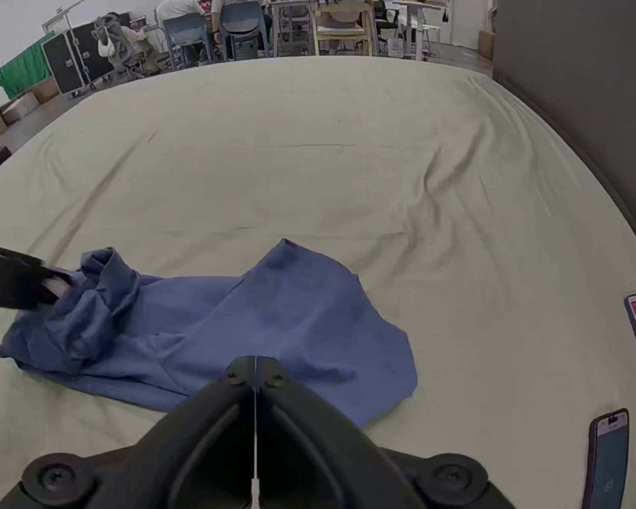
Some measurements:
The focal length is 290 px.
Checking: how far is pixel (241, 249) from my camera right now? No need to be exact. Approximately 329 mm.
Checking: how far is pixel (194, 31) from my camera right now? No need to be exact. Approximately 2332 mm.
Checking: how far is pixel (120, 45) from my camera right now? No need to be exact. Approximately 2399 mm.
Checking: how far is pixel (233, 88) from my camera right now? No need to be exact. Approximately 744 mm.
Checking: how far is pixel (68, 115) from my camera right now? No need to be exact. Approximately 856 mm.
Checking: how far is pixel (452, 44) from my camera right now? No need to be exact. Approximately 4431 mm.
